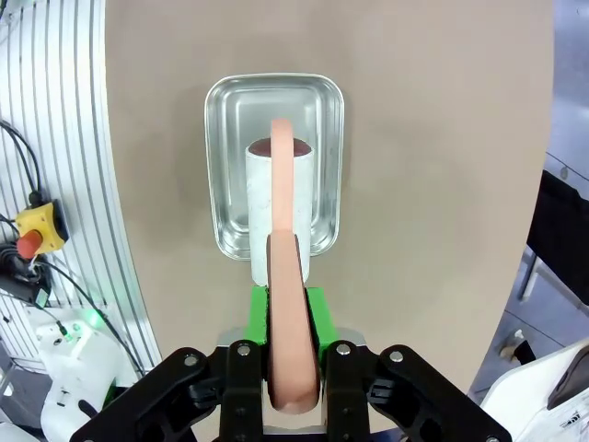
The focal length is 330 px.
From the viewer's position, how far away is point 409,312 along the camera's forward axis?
1.580ft

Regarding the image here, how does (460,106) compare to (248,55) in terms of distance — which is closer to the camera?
(248,55)

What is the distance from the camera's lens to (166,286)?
0.41 m

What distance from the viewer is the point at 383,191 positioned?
395 millimetres

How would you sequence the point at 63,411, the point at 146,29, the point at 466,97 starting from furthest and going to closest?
the point at 63,411 > the point at 466,97 > the point at 146,29

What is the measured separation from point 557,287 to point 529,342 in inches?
17.40

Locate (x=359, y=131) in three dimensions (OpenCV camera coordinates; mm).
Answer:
(71, -108, 362)

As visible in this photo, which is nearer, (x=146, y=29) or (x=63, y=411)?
(x=146, y=29)

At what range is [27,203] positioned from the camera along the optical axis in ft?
1.54

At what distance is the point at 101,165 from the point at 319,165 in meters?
0.36

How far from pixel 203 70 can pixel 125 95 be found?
9.1 centimetres

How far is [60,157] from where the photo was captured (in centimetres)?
45.3

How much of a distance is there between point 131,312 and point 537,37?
83.8 cm

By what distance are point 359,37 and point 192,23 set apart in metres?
0.18

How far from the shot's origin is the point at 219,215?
338 millimetres

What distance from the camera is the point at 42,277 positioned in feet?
1.68

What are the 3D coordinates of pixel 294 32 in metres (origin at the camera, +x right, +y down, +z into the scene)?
(-0.002, -0.203, 0.310)

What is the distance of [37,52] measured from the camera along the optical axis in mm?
372

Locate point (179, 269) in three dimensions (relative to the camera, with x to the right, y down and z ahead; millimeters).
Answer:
(-146, 53, 400)

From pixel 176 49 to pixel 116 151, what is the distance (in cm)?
13.1

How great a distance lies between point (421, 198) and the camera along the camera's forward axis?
40.6 centimetres

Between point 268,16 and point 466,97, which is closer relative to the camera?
point 268,16

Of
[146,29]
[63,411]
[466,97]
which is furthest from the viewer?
[63,411]
